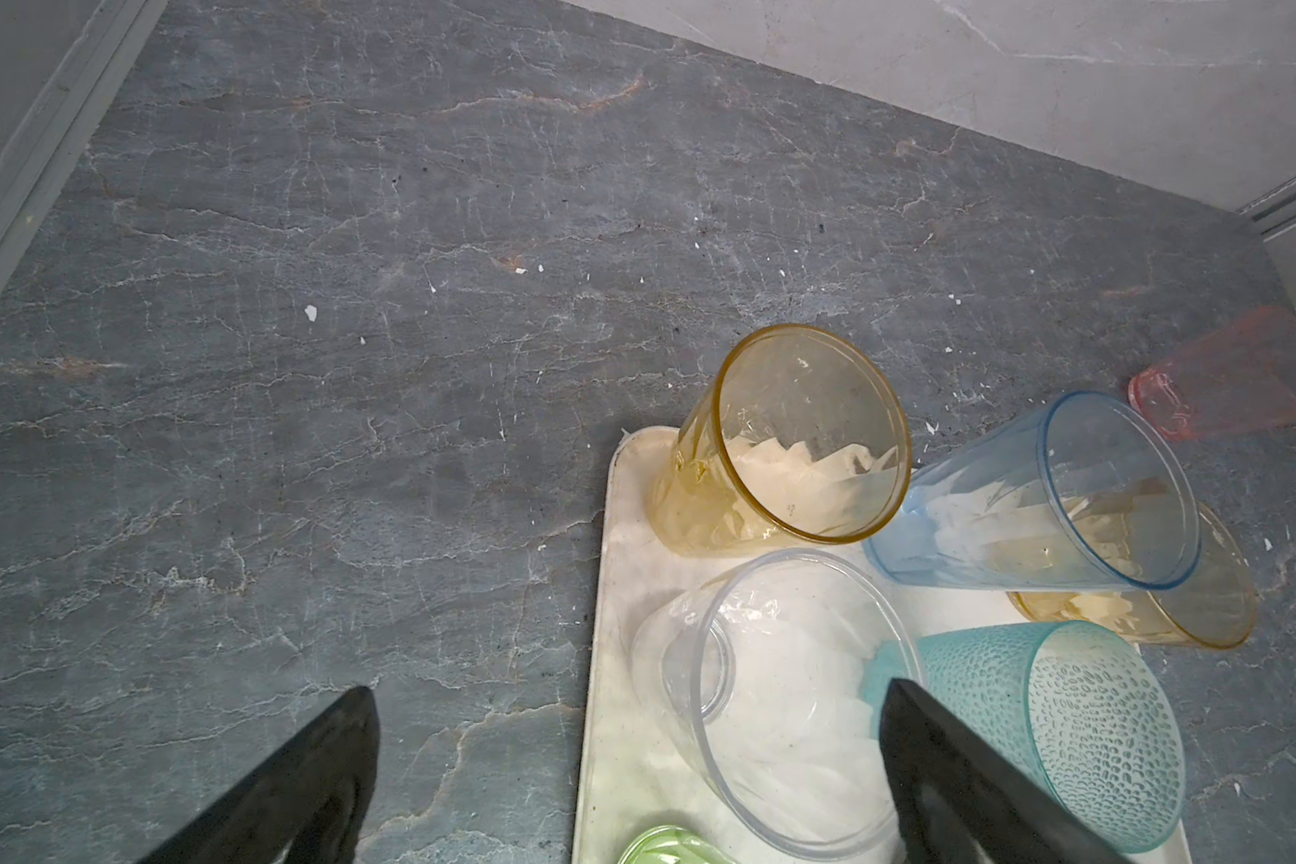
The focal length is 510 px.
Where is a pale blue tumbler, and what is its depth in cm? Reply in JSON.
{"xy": [1057, 504], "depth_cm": 21.0}
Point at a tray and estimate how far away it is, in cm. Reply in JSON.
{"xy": [640, 787], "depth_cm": 26.4}
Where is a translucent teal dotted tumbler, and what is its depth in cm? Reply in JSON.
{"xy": [1057, 693], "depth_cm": 21.0}
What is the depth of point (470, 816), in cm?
24.6
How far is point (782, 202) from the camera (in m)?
0.43
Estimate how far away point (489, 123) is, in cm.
38.7
